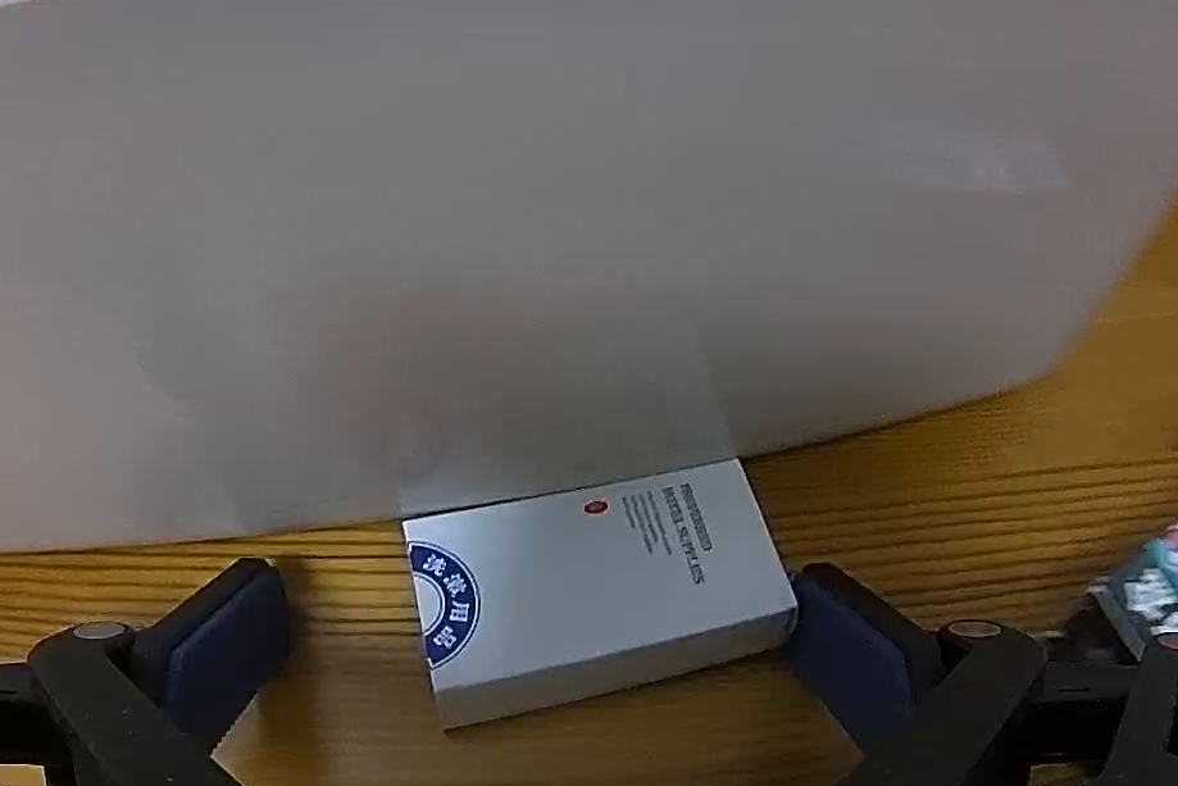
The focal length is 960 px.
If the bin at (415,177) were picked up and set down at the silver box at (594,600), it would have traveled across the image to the right.
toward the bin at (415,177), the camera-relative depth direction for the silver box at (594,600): closer
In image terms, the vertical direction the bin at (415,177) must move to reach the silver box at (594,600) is down.
